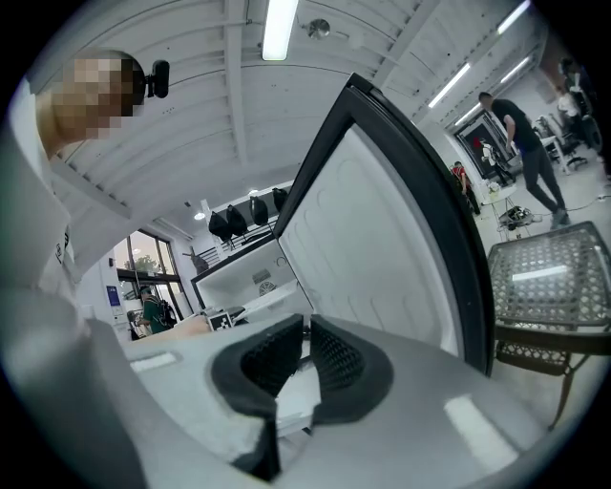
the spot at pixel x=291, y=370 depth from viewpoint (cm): 8.4
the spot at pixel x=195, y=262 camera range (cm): 110.5
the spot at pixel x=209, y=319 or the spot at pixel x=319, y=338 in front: spot at pixel x=319, y=338
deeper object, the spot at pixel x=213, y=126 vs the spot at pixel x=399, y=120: spot at pixel x=213, y=126
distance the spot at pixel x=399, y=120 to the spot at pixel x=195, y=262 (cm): 150.7
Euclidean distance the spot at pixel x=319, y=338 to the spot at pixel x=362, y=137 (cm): 17.4
